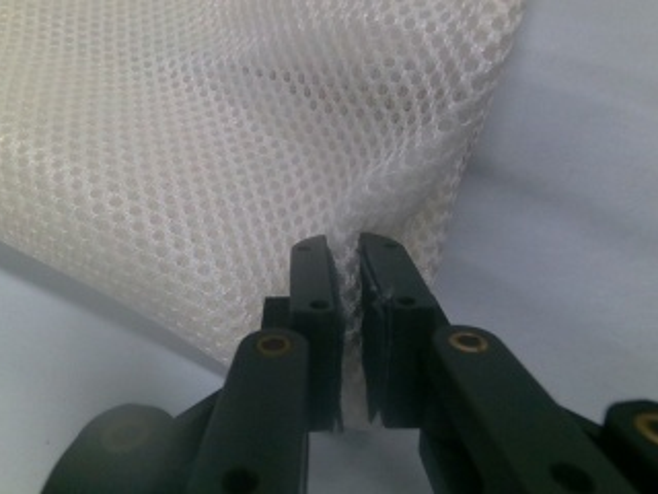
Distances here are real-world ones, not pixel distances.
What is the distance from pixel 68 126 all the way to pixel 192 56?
0.179ft

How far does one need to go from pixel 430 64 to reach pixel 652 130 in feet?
0.268

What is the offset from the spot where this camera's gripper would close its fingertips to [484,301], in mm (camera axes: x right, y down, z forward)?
(39, 8, 11)

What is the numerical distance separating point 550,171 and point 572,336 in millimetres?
53

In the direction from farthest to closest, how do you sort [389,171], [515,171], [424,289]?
[515,171] → [389,171] → [424,289]

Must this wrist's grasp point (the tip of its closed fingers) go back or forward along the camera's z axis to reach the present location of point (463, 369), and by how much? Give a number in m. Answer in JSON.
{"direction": "back", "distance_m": 0.049}

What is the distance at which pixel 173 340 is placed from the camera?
0.348 ft

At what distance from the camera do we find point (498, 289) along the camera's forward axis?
0.409 feet

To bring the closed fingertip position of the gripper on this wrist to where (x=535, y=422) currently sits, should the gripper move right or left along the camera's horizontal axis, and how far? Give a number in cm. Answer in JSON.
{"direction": "right", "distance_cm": 2.2}

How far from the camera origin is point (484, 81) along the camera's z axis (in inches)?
4.60

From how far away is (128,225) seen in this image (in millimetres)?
106

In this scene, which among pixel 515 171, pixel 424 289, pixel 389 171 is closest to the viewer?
pixel 424 289

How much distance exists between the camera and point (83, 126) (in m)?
0.129

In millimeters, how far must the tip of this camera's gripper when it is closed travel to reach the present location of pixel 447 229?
31

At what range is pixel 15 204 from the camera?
0.420ft

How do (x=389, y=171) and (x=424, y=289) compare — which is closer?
(x=424, y=289)

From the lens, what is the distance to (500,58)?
0.400ft

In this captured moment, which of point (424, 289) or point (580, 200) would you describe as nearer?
point (424, 289)

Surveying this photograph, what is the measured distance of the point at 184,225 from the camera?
110mm

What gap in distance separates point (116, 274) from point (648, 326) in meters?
0.135

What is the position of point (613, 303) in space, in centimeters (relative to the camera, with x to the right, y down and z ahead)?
(7.5, 1.5, 12.2)

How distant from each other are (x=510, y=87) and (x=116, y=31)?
149mm

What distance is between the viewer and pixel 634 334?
0.118m

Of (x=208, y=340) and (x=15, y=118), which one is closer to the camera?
(x=208, y=340)

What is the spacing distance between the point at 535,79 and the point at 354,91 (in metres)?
0.072

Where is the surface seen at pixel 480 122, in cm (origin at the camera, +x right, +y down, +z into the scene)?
(4.1, -3.4, 12.3)

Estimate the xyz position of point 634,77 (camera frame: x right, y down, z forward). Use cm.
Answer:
(10.5, -5.9, 15.9)
